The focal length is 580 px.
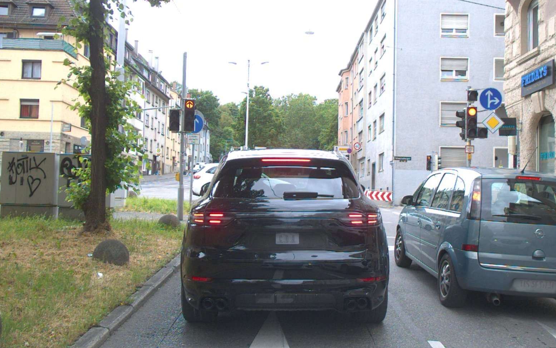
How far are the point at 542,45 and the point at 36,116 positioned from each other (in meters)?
41.6

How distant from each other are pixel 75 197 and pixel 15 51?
138 feet

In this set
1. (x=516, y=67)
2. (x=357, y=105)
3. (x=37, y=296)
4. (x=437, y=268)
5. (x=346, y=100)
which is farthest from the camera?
(x=346, y=100)

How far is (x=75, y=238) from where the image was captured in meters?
9.51

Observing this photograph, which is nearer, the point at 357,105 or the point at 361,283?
the point at 361,283

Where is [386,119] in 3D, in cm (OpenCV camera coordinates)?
(753, -357, 3962)

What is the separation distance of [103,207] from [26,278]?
3.71 meters

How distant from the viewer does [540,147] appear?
1607cm

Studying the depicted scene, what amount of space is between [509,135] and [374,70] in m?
30.4

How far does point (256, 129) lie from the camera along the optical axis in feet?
200

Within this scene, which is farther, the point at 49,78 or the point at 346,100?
the point at 346,100

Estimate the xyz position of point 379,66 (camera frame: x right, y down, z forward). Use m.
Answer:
(7.67, -7.69, 43.16)

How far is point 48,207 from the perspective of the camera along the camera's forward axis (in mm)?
12445

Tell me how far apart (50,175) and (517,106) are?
1309 centimetres

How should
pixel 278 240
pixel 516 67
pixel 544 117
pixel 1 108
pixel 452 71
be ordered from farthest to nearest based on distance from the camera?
pixel 1 108
pixel 452 71
pixel 516 67
pixel 544 117
pixel 278 240

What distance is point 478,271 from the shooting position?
615 centimetres

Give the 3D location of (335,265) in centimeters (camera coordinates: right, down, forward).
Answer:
(49, 74, 492)

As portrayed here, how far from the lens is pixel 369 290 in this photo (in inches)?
194

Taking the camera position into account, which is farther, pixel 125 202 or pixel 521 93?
pixel 125 202

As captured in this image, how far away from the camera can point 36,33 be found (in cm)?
5002

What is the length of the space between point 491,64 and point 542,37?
21750mm

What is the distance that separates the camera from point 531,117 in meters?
16.0

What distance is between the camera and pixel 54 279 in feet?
21.1
